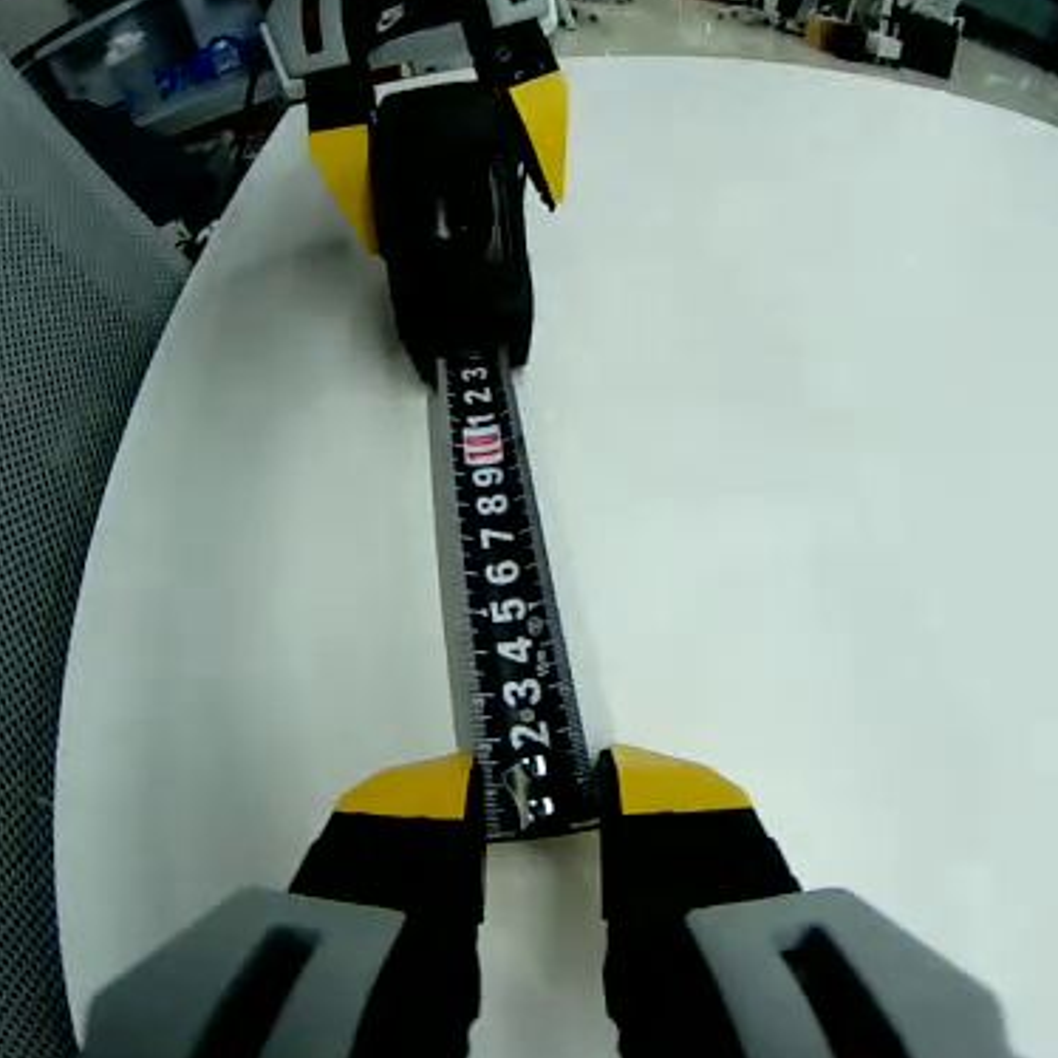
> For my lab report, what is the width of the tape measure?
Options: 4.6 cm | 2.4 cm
2.4 cm
